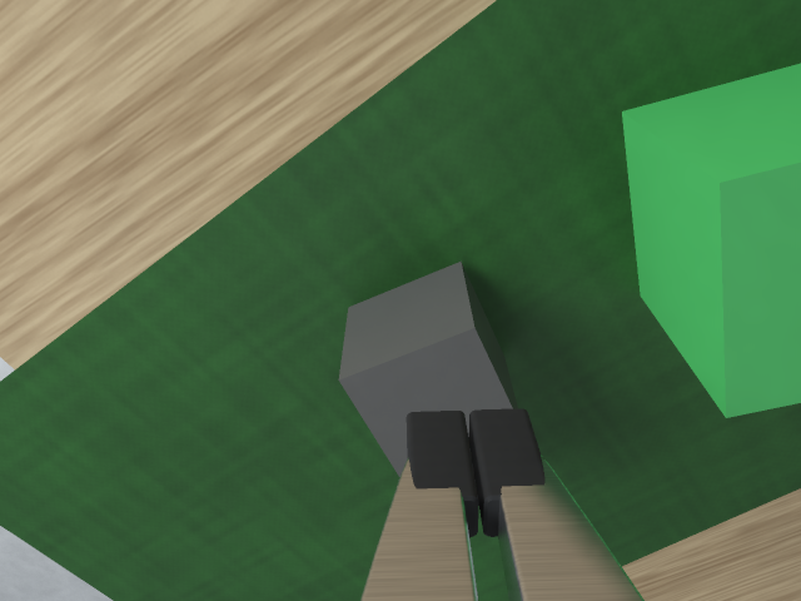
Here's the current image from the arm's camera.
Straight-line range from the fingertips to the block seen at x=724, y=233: 2.5 inches.
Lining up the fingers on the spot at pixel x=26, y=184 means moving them 4.7 inches left and 0.7 inches up.
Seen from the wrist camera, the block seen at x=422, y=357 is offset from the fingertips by 0.2 inches left.
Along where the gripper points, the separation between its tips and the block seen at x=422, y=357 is 2.0 inches.
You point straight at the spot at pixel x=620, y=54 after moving 1.8 inches right and 2.1 inches up.
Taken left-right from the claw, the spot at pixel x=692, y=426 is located 3.7 inches right.
